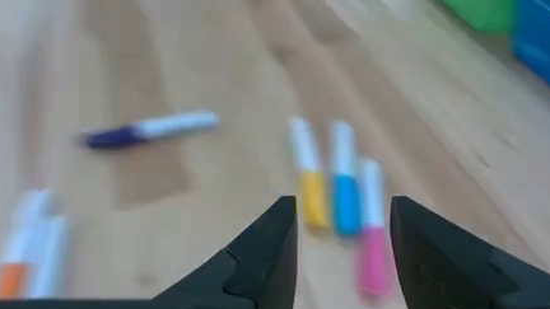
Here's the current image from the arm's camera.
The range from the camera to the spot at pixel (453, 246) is 7 centimeters.
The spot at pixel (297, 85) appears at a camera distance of 32 centimeters.
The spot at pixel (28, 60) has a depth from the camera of 36 centimeters.
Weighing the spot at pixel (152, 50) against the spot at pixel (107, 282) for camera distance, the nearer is the spot at pixel (107, 282).
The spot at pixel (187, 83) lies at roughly 33 centimeters from the camera.
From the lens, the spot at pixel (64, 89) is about 33 centimeters away.
